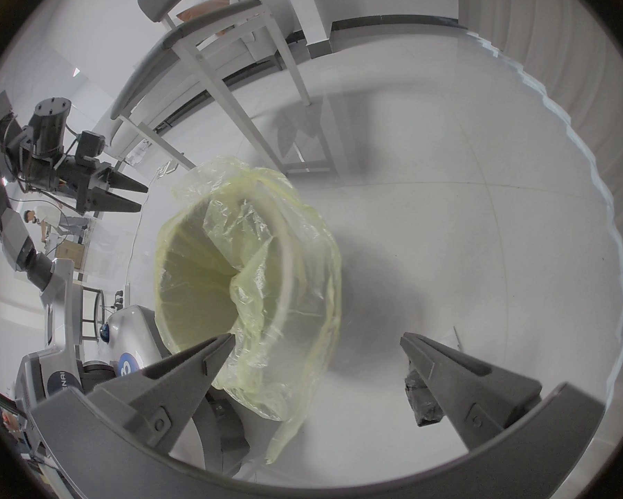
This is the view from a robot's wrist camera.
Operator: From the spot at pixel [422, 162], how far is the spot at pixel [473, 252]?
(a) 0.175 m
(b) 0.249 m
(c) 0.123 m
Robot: b
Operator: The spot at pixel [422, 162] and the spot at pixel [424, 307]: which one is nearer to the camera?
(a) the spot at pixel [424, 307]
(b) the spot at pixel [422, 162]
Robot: a
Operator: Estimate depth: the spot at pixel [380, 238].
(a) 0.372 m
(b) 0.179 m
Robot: a
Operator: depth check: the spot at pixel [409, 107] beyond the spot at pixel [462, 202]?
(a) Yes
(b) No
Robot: a
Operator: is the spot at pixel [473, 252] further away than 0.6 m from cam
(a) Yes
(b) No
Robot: b
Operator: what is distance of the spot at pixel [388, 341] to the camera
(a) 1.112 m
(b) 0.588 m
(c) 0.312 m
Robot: c
